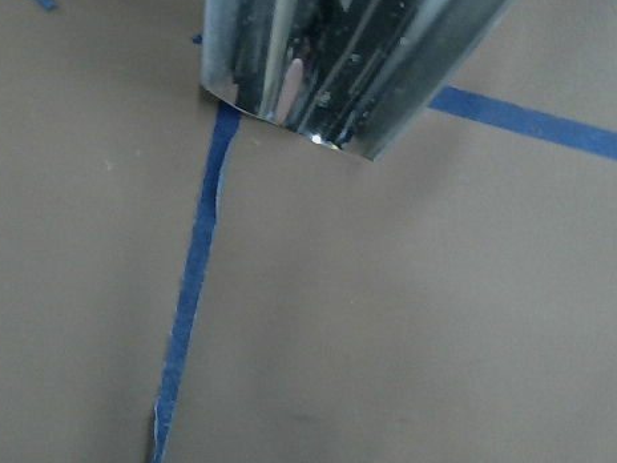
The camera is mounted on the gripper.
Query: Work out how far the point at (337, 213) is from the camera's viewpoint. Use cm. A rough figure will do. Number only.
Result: 26
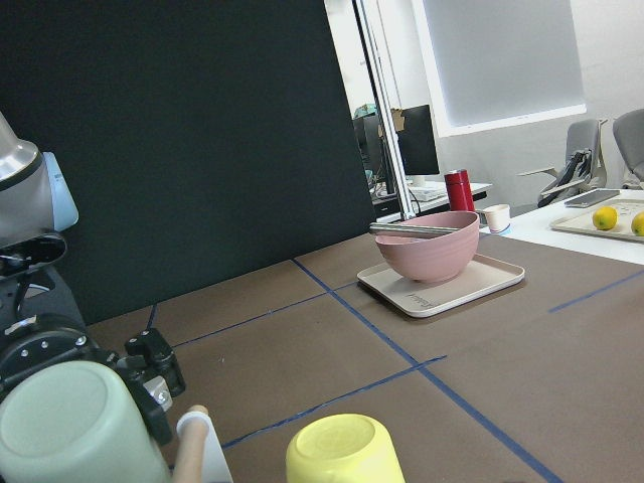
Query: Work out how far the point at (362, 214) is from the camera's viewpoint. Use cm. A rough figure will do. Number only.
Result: 143
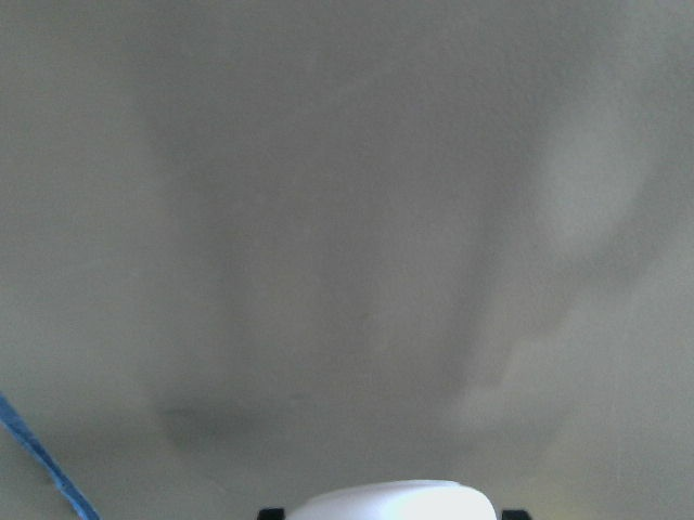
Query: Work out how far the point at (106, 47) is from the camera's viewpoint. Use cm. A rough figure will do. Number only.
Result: 9
